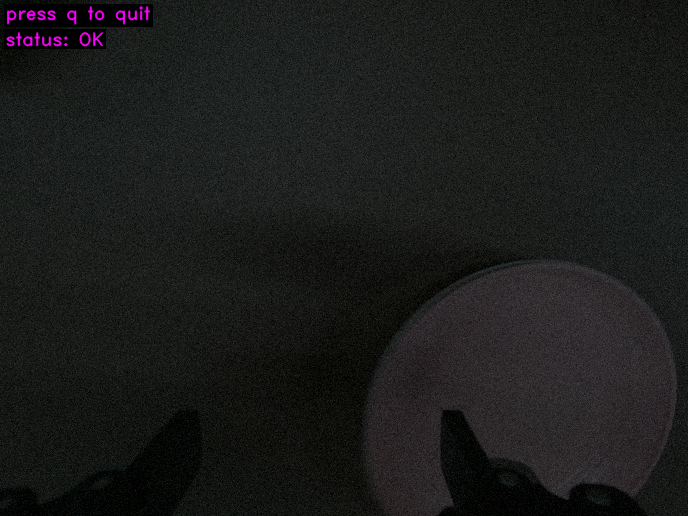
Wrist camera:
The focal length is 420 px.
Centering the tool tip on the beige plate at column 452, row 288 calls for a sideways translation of 7.1 cm right.
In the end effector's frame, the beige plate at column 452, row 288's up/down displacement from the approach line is 4.0 cm up.
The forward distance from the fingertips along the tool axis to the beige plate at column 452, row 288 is 8.3 cm.
